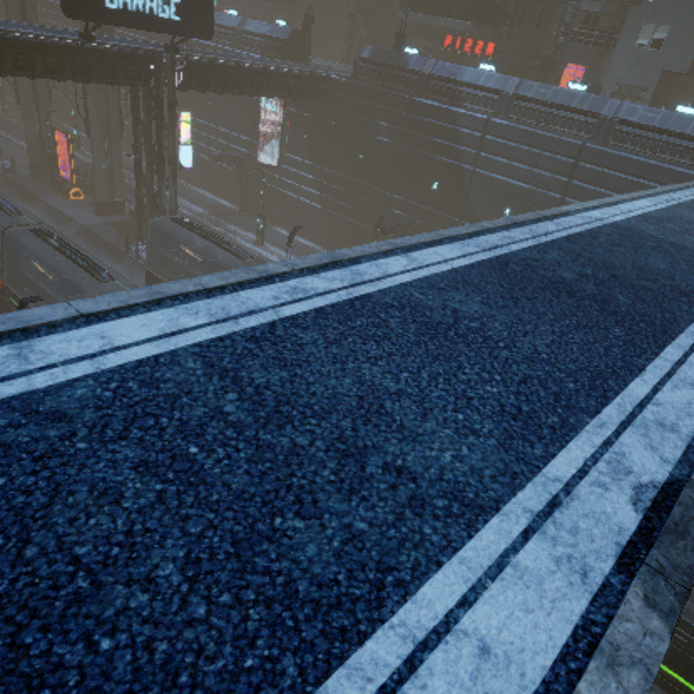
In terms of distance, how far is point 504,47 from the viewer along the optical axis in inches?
1687

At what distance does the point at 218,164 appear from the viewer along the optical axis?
51342mm

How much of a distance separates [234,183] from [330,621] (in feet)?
170

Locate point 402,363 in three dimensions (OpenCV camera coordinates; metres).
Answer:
(0.50, 0.18, 4.88)

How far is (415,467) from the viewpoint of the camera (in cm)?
361

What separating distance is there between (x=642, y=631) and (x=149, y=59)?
113ft

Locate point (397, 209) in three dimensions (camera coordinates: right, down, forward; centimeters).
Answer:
(360, -947, 3974)

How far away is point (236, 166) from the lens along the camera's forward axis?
4760 centimetres

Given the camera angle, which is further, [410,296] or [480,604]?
[410,296]

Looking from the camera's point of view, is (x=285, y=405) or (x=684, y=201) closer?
(x=285, y=405)

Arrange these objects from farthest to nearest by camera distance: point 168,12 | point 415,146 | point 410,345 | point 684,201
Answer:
point 415,146, point 168,12, point 684,201, point 410,345

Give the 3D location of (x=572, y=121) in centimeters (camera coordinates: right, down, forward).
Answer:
(1245, -1215, 3131)

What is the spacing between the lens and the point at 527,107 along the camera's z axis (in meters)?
32.8

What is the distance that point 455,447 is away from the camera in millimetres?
3895

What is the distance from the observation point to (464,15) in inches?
1715

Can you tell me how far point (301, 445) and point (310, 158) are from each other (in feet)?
142

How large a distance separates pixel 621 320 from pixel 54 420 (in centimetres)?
644

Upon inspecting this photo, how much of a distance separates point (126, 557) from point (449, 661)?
5.49ft

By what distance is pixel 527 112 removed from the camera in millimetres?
32558

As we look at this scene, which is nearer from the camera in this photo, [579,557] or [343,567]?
[343,567]

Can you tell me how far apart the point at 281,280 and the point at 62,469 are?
11.7 feet

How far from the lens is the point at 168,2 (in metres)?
28.0

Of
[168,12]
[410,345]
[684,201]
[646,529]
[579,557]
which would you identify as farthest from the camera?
[168,12]
